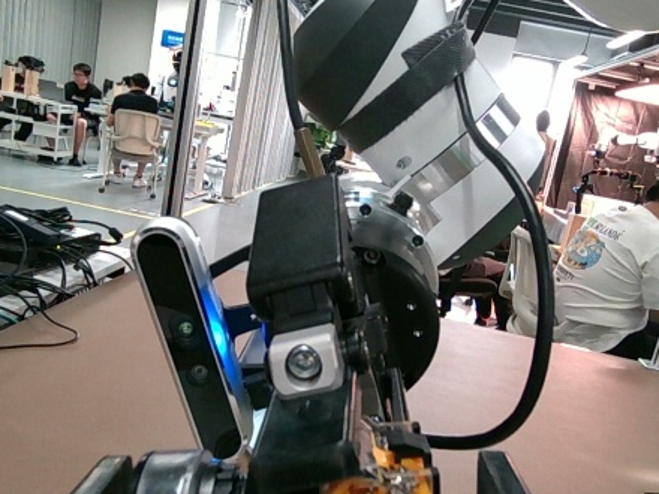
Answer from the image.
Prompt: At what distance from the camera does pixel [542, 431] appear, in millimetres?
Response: 886

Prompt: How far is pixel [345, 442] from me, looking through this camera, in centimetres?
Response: 14.3

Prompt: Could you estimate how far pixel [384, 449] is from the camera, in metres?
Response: 0.163

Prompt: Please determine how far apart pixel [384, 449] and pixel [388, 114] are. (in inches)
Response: 9.5

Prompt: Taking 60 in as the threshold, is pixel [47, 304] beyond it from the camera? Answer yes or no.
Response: no

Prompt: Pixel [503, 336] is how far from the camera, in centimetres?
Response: 134.6

